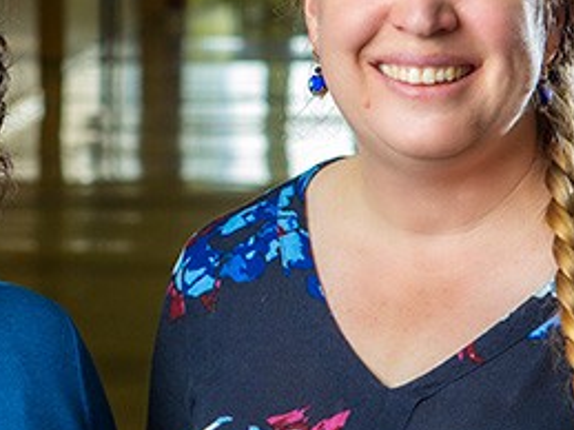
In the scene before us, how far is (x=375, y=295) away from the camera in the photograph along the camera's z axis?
206 centimetres

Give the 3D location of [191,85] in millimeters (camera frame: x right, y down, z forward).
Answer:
(-1028, -1401, 24221)

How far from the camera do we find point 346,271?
2.09 m

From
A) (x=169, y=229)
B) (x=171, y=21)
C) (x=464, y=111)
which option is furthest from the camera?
(x=171, y=21)

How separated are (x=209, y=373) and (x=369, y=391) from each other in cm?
19

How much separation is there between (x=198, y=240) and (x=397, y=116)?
0.32 meters

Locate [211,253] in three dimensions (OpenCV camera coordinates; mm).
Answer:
(-73, 38, 2180)

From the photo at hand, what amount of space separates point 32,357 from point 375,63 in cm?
40

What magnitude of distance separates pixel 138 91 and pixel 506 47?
70.1 ft

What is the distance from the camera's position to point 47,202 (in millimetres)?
14000

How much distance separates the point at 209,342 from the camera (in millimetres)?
2133

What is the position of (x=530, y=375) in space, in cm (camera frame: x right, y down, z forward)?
(21, 14, 197)

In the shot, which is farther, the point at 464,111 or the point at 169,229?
the point at 169,229

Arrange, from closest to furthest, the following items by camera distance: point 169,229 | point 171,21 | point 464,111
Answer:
point 464,111 → point 169,229 → point 171,21

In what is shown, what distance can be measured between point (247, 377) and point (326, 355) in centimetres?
8

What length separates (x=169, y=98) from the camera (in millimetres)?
22301

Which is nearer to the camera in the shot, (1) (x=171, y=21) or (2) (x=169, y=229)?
(2) (x=169, y=229)

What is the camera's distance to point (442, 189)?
80.2 inches

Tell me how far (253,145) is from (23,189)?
116 inches

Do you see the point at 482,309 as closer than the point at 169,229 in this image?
Yes

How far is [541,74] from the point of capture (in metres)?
2.05

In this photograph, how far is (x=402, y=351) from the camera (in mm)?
2018

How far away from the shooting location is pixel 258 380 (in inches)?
81.2
